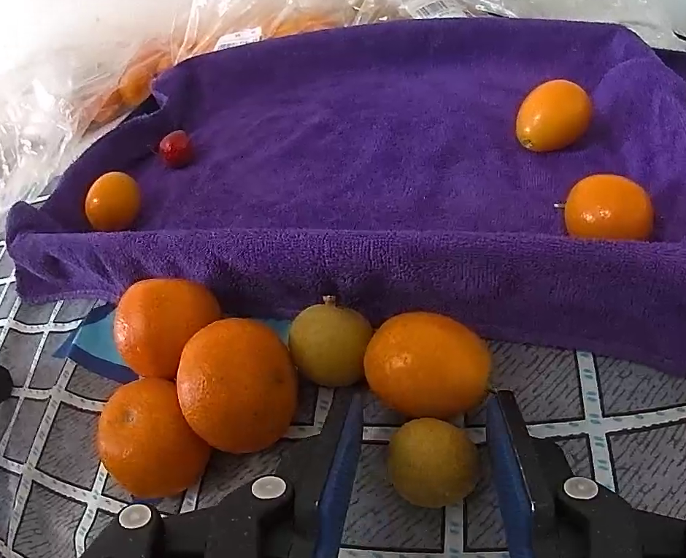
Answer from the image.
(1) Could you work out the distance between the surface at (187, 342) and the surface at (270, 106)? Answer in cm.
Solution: Looks like 20.6 centimeters.
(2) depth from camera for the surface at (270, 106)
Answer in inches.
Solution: I'd estimate 11.3 inches.
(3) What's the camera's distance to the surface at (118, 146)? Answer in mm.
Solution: The surface at (118, 146) sits about 268 millimeters away.
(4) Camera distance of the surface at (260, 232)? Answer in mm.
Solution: That's 147 millimeters.
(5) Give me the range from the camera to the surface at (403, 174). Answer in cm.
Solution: About 20.1 centimeters from the camera.
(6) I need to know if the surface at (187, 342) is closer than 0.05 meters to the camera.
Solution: no
